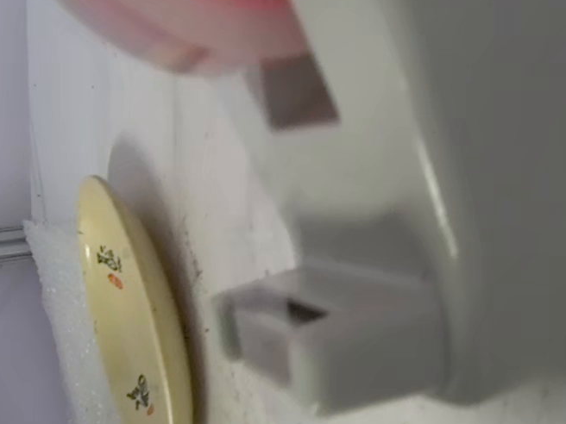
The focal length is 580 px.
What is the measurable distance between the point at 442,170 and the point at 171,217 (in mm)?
227

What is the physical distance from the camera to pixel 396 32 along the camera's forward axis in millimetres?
66

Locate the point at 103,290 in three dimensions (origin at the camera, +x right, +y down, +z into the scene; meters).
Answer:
(-0.105, 0.048, 0.392)

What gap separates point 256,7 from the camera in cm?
7.6

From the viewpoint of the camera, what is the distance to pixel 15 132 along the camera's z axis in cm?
70.0

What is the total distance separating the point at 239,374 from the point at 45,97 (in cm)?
37.4

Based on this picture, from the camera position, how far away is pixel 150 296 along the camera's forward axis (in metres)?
0.267

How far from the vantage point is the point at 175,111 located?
0.839 ft

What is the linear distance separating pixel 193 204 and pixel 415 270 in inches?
7.16

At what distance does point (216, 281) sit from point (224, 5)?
0.175 m

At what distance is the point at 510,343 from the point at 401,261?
0.019m

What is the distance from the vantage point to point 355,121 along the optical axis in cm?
7.7

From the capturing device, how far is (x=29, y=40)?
1.879 ft

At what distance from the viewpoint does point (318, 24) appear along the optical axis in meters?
0.073

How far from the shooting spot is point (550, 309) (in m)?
0.076

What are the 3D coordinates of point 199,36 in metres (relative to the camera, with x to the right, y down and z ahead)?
(-0.009, -0.018, 0.077)

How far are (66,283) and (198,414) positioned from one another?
34.5 cm

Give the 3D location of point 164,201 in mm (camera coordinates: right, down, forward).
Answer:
(-50, -2, 293)
